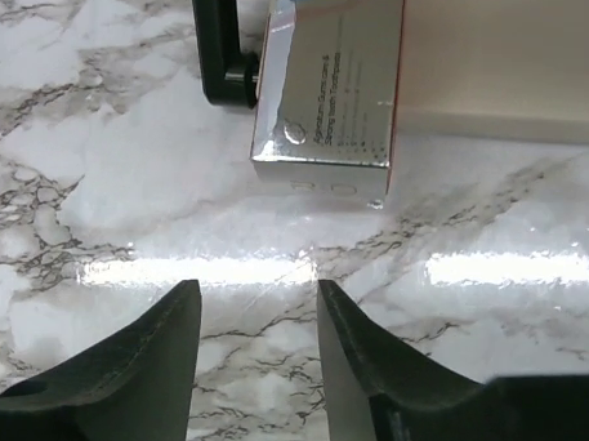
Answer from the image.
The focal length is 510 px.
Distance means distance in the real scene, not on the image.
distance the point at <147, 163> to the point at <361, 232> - 4 in
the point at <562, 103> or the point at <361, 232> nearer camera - the point at <562, 103>
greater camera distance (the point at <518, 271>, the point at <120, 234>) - the point at <120, 234>
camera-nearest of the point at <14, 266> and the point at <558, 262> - the point at <558, 262>
